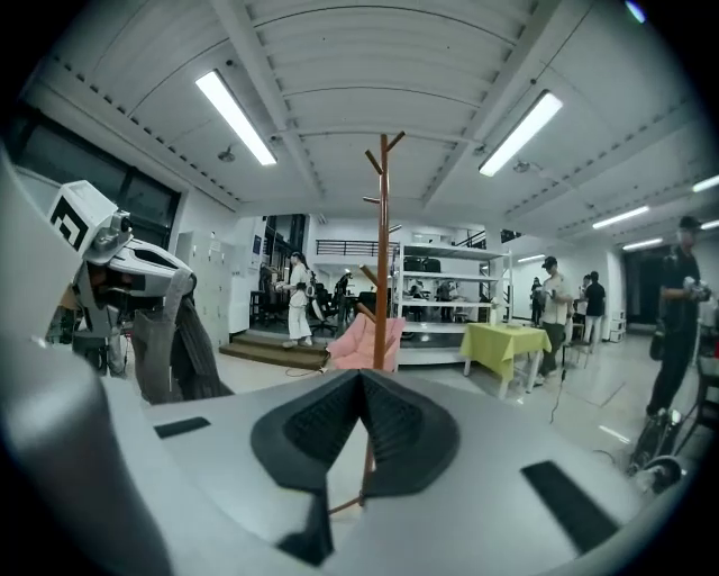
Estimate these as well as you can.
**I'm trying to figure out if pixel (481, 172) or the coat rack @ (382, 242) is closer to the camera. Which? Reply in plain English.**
Looks like the coat rack @ (382, 242).

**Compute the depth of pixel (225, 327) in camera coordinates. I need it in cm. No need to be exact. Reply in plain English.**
Looks like 241 cm.

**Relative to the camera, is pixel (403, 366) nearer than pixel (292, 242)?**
Yes

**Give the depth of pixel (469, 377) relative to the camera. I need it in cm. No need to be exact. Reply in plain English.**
The camera is 189 cm from pixel (469, 377).

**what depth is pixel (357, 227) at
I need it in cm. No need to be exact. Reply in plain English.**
550 cm from the camera.

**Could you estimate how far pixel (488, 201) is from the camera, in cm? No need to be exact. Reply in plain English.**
About 247 cm from the camera.

